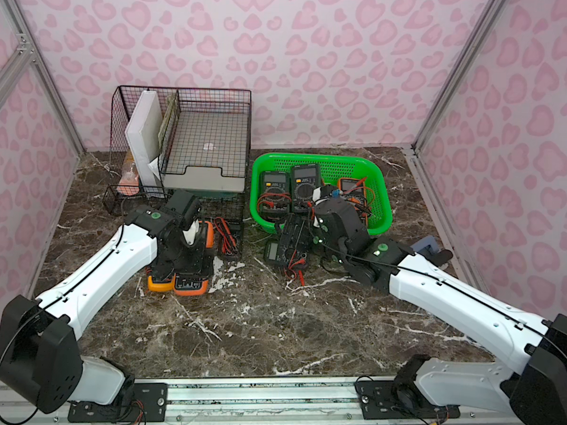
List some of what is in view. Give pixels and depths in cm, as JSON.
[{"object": "black multimeter by rack", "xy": [229, 239], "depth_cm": 95.3}, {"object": "grey tray on rack", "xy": [204, 153], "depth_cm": 105.3}, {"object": "black wire mesh rack", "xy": [189, 148], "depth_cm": 107.3}]
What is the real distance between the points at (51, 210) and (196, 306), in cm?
56.9
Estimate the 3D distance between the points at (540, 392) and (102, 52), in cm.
110.2
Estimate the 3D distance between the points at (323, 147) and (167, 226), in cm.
80.8
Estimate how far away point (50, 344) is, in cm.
40.5
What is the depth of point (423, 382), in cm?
62.3
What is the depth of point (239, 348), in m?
0.824
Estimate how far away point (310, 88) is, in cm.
109.3
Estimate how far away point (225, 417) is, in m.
0.737
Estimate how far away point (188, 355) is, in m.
0.816
